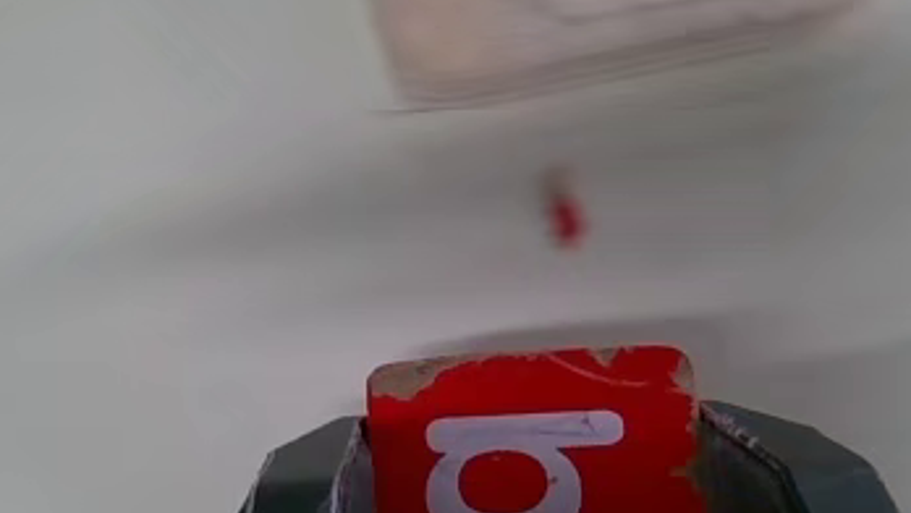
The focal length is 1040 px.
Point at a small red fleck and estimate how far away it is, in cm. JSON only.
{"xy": [566, 213], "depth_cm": 12.6}
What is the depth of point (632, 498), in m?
0.093
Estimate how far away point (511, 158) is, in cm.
12.7
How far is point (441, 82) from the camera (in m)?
0.129
